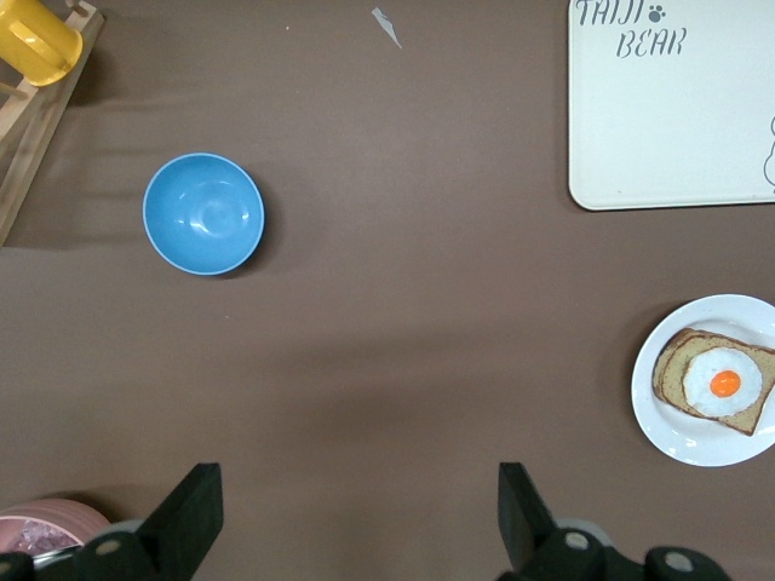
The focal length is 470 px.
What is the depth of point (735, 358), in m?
0.564
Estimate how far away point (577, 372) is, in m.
0.604
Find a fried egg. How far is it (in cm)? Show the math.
Position in the image: (722, 378)
Opposite edges: (708, 351), (735, 413)
Size in the image = √((735 - 708)² + (413 - 351)²) = 68 px
Real size ≈ 7.7 cm
Distance = focal length · real size / size in the image = 470 · 7.7 / 68 = 53.2 cm
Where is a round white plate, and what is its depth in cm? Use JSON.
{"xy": [693, 441], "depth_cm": 59.6}
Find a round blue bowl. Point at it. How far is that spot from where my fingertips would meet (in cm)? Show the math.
Where the fingertips would meet: at (361, 473), depth ≈ 16.4 cm
Round blue bowl: at (202, 206), depth ≈ 55.7 cm
Ahead = object depth - fingertip depth = 55.7 - 16.4 = 39.3 cm
Right of the fingertips ≈ -21.4 cm
Down from the fingertips ≈ -16.9 cm
Total distance = √(ahead² + right² + down²) = √(39.3² + (-21.4)² + (-16.9)²) = 47.8 cm
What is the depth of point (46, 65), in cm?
47.5
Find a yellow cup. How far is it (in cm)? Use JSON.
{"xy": [41, 47], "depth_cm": 45.9}
